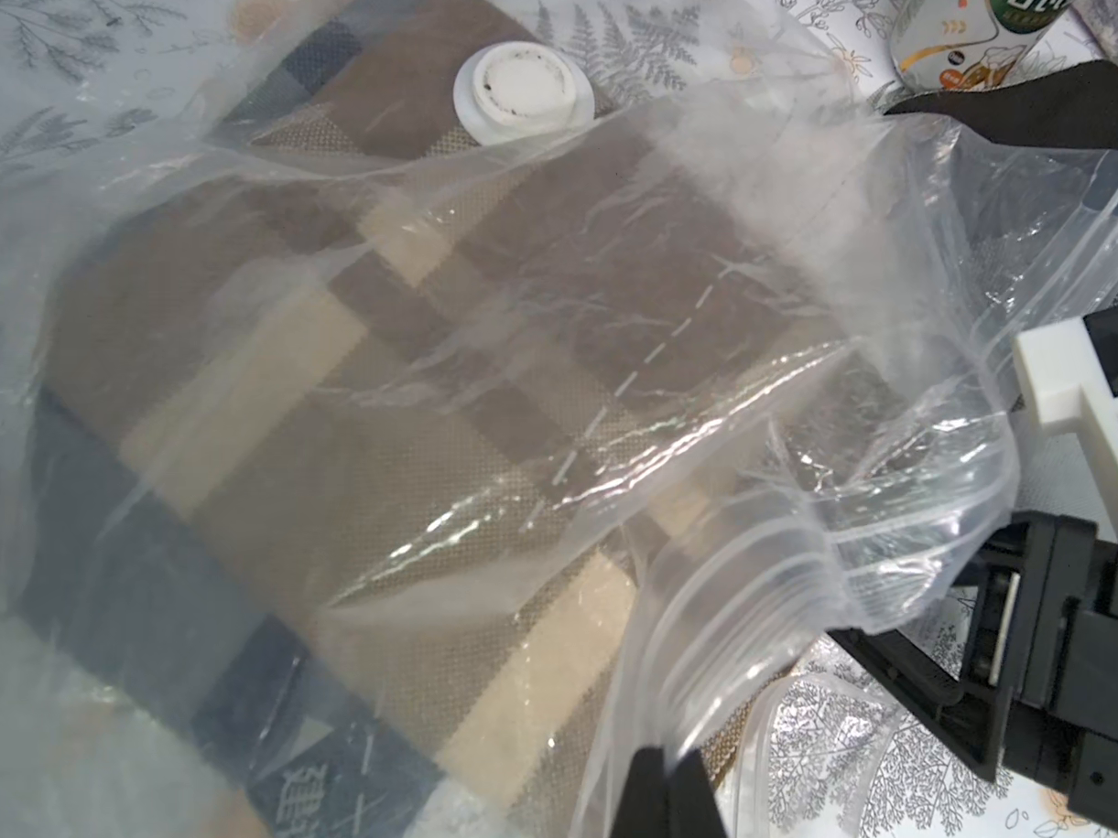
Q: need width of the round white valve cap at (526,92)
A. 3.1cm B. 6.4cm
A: B
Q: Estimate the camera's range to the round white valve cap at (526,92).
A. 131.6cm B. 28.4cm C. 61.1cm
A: B
